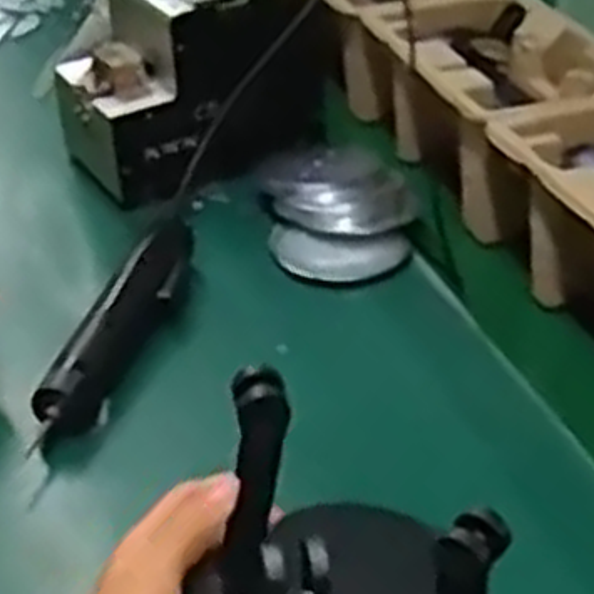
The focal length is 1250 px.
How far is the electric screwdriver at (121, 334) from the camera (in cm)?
79.0
